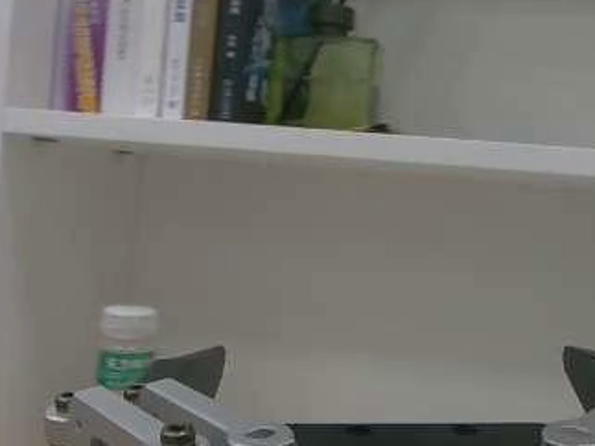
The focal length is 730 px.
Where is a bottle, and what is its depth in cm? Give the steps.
Position in the image: (128, 323)
Endpoints: (100, 346), (154, 349)
Span in the image = √((154 − 100)² + (349 − 346)²) = 54 px
Real span ≈ 3.8 cm
Depth = focal length × real span ÷ span in the image = 730 × 3.8 ÷ 54 = 51.4 cm
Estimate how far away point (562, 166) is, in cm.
47.1
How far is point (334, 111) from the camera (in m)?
0.607
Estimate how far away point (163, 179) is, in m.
0.754
